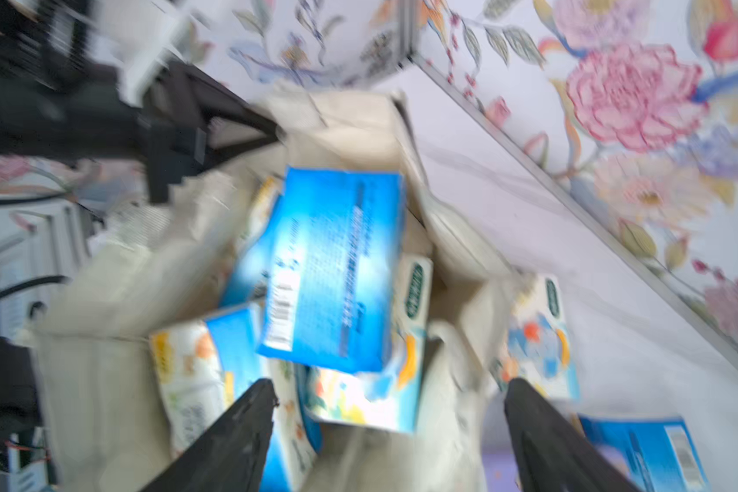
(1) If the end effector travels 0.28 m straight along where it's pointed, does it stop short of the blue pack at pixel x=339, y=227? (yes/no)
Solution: No.
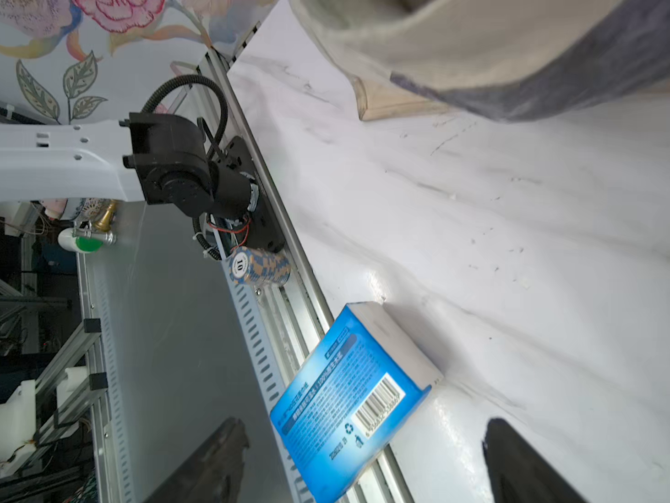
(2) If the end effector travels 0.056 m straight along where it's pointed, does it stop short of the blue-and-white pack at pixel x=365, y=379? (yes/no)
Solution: Yes.
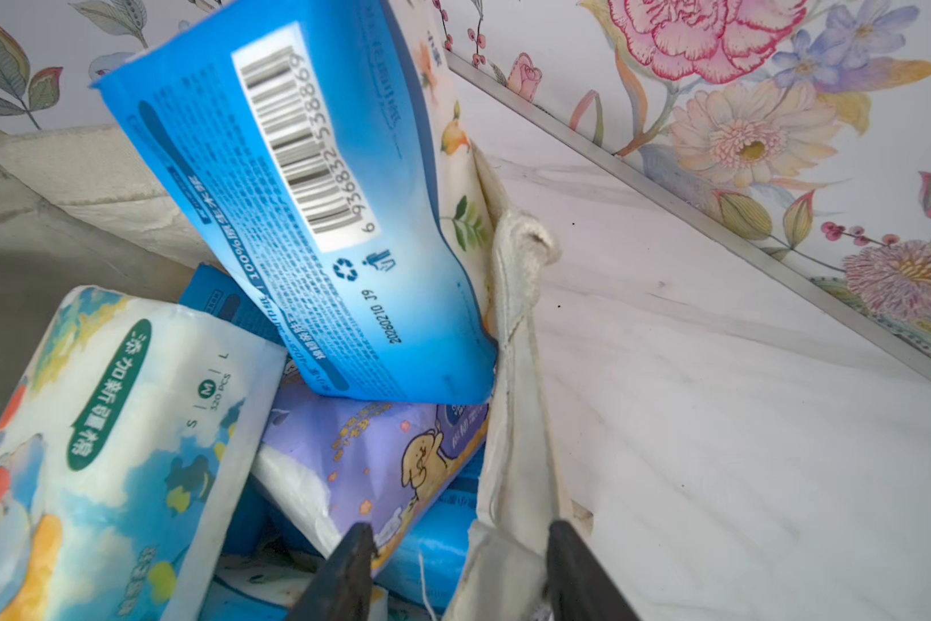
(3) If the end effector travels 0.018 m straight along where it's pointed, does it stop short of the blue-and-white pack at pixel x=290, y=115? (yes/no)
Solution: Yes.
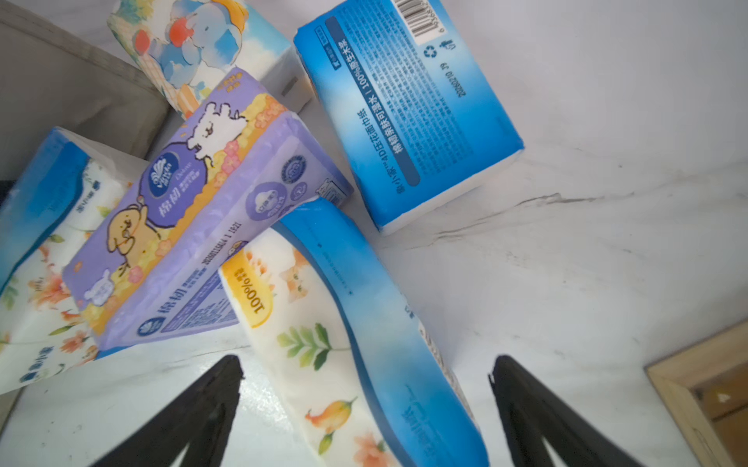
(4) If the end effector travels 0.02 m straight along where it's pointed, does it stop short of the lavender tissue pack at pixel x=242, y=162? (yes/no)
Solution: Yes.
